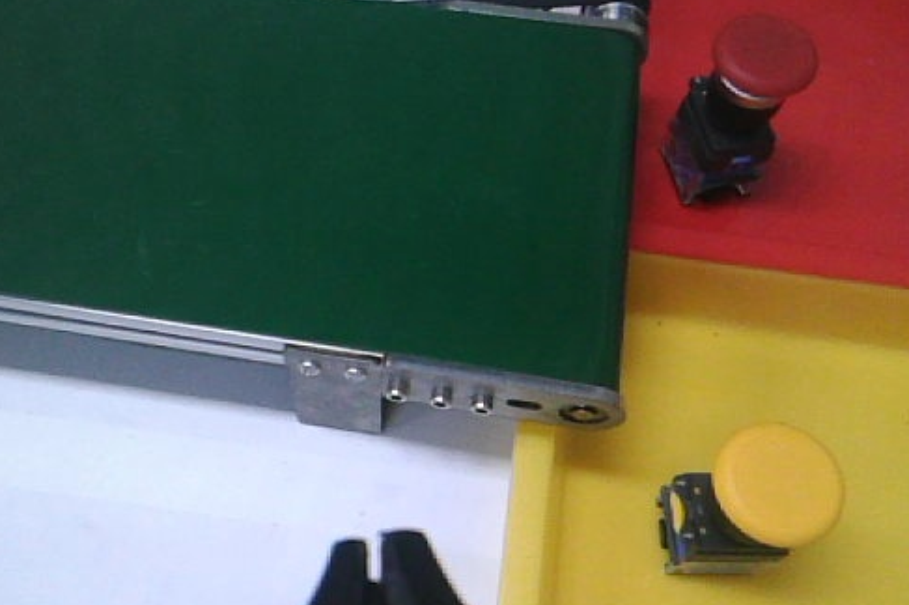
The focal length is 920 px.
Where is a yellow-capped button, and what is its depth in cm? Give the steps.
Position in the image: (777, 480)
Opposite edges: (713, 485), (842, 485)
Span in pixels = 842 - 713 = 129 px
True span: about 3.7 cm
Depth = focal length * true span / span in pixels = 920 * 3.7 / 129 = 26.4 cm
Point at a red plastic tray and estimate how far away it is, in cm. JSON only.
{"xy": [865, 196], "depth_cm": 40.6}
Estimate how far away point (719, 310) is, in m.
0.378
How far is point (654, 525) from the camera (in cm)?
34.9
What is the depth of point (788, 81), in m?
0.335
